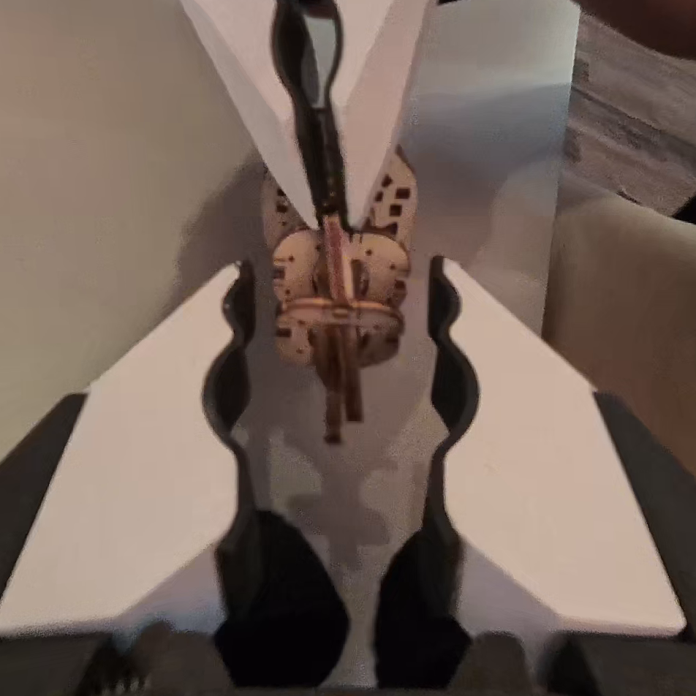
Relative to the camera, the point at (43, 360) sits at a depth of 18cm.
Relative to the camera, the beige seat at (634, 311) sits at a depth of 33cm.
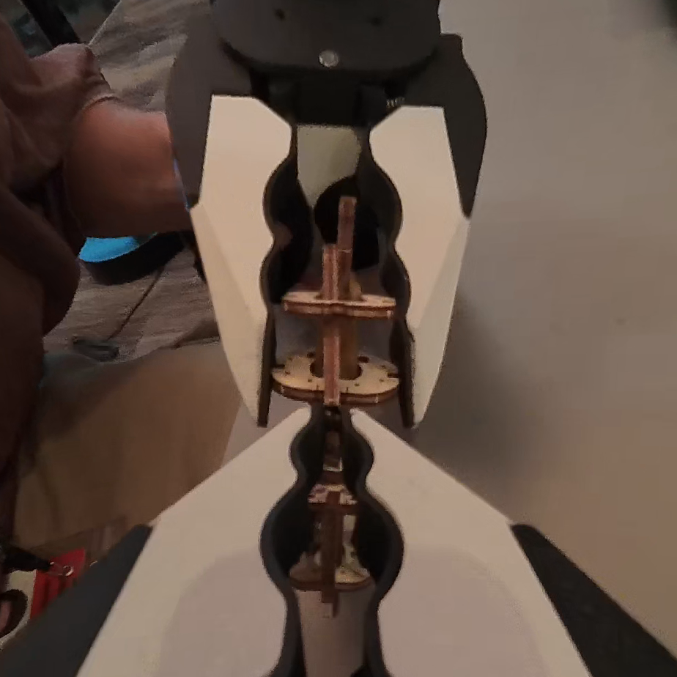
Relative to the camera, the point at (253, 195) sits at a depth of 18cm.
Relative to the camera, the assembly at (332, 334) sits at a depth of 16cm.
